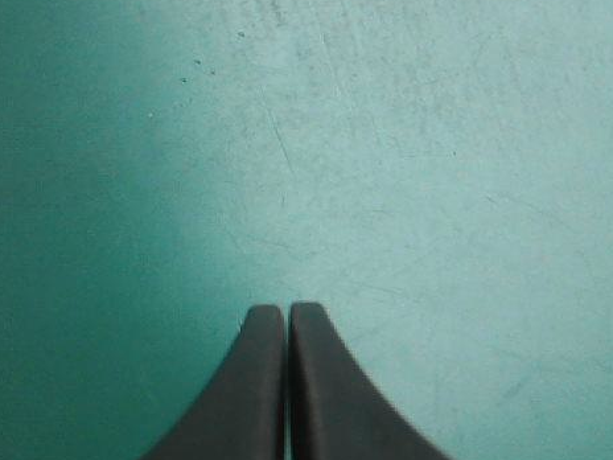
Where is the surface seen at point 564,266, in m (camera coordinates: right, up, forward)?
(0.137, -0.019, 0.357)

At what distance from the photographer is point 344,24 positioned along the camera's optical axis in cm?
35.9

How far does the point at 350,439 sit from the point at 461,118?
30.6 cm

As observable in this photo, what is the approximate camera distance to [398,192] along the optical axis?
0.351m

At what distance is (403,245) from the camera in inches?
13.73

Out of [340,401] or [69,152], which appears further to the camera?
[69,152]

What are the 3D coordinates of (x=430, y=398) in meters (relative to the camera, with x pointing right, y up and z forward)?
(0.062, -0.084, 0.341)

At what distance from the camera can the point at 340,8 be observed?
0.359 metres

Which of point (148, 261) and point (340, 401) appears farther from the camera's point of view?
point (148, 261)

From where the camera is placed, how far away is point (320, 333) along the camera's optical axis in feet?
0.347

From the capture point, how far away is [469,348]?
0.346m

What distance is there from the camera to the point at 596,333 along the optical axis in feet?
1.160

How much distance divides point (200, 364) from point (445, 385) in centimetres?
12.5

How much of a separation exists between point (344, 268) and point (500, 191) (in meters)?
0.095

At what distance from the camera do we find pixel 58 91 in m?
0.342

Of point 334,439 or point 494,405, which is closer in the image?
point 334,439

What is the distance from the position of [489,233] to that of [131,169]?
0.193 meters

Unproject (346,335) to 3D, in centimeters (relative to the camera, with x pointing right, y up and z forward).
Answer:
(2.0, -5.4, 34.1)

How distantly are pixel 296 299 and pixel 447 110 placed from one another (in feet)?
0.434

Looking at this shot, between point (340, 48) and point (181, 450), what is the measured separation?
311mm

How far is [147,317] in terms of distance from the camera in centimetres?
33.3
